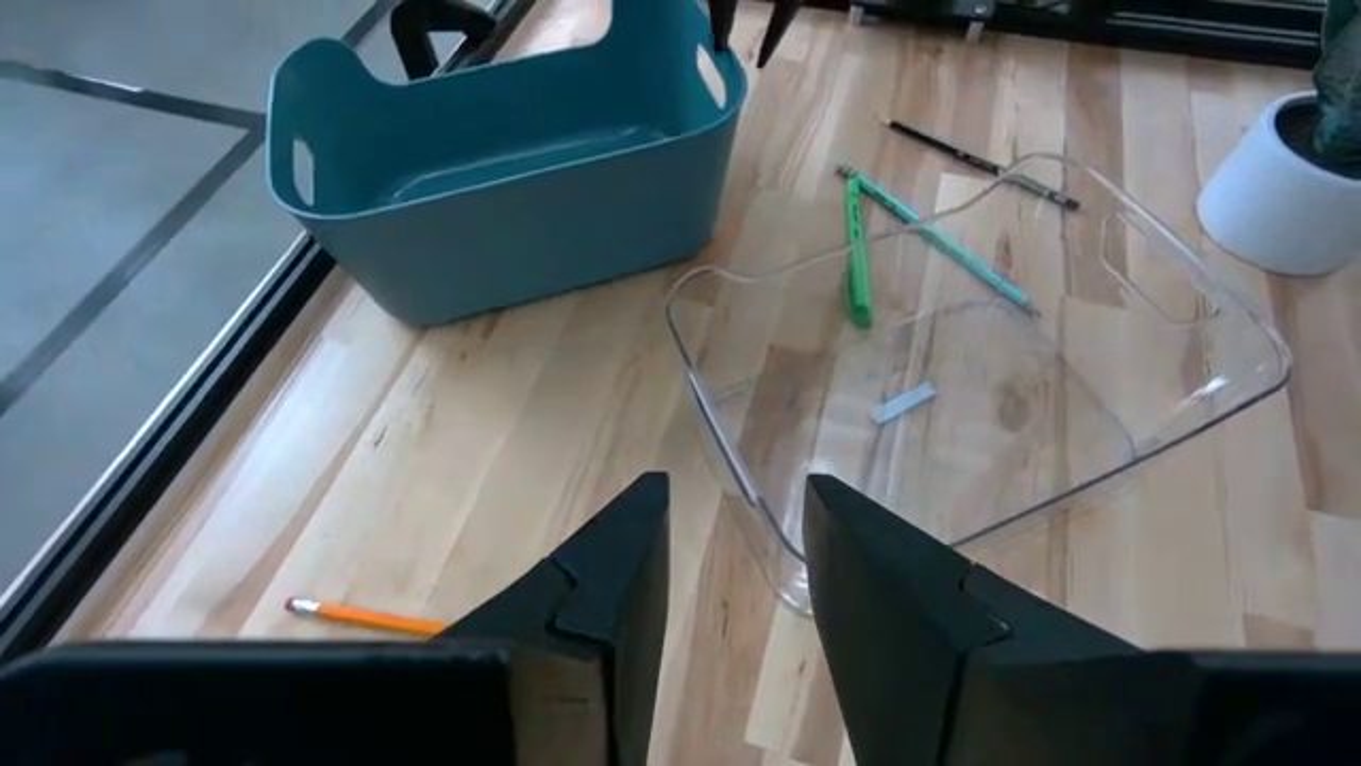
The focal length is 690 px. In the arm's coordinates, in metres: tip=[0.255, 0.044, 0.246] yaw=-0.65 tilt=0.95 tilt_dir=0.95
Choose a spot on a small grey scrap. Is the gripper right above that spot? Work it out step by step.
Small grey scrap: at (904, 401)
Spot straight below the gripper: (735, 740)
Error right in the picture ≈ 0.112 m
Error up in the picture ≈ 0.185 m
Picture right, in the arm's axes = (cos(yaw), sin(yaw)) = (cos(-0.65), sin(-0.65)) = (0.796, -0.605)
Picture up, in the arm's axes = (-sin(yaw), cos(yaw)) = (0.605, 0.796)
Move = error right * picture right + error up * picture up = 0.112 * (0.796, -0.605) + 0.185 * (0.605, 0.796) = (0.201, 0.080) m
Goal = tip + move = (0.255, 0.044) + (0.201, 0.080) = (0.456, 0.124) m
Length of the move = sqrt(0.201^2 + 0.080^2) = 0.216 m
Lined up (within 0.02 m)? 0.216 >= 0.02, so no
